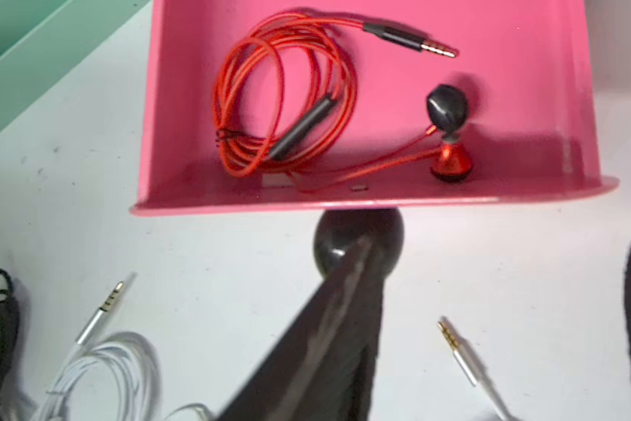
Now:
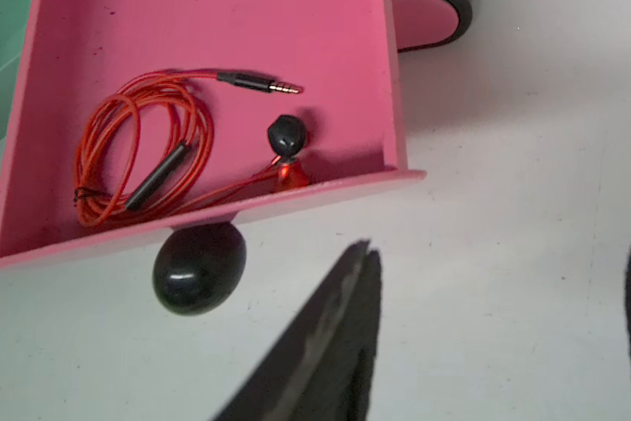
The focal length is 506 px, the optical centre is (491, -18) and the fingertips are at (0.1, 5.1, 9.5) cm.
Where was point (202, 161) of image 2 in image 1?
[347, 116]
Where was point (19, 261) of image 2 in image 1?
[173, 214]
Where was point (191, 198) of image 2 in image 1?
[339, 158]
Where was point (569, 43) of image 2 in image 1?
out of view
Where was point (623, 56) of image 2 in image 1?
out of view
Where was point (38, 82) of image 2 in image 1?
[173, 11]
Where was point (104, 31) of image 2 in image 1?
out of view
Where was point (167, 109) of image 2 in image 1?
[306, 54]
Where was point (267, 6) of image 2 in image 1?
out of view
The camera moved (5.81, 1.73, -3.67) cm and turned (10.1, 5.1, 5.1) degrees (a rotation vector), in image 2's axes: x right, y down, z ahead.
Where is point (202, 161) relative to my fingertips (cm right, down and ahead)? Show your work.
In image 1: (347, 116)
Lens distortion: small
Corrected for the turn = (347, 116) rotated by (-10.1, -5.1, -5.1) degrees = (303, 239)
Parallax in x = 303 - 202 = 101 px
Pixels from centre = 303 - 491 = -188 px
Depth = (focal length * move right - pixels from centre * move ahead) / parallax = (506 * 5.81 - (-188) * (-3.67)) / 101 = (2939.86 - 689.96) / 101 = 2249.9 / 101 = 22.3 cm
Right of the camera ~ -12.8 cm
Down from the camera ~ 7.4 cm
Offset = (right, down, depth) - fingertips = (-12.8, 7.4, 22.3) - (0.1, 5.1, 9.5) = (-12.9, 2.3, 12.8) cm
Would the fingertips close on that exact spot? no
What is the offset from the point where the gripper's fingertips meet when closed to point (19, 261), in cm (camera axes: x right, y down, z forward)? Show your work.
In image 1: (173, 214)
Lens distortion: small
Corrected for the turn = (173, 214) rotated by (-10.1, -5.1, -5.1) degrees = (94, 390)
Parallax in y = 390 - 261 = 129 px
Pixels from centre = 390 - (-18) = 408 px
Depth = (focal length * move down - pixels from centre * move ahead) / parallax = (506 * 1.73 - 408 * (-3.67)) / 129 = (875.38 - (-1497.36)) / 129 = 2372.74 / 129 = 18.4 cm
Right of the camera ~ -17.3 cm
Down from the camera ~ 9.5 cm
Offset = (right, down, depth) - fingertips = (-17.3, 9.5, 18.4) - (0.1, 5.1, 9.5) = (-17.4, 4.4, 8.9) cm
Would the fingertips close on that exact spot? no
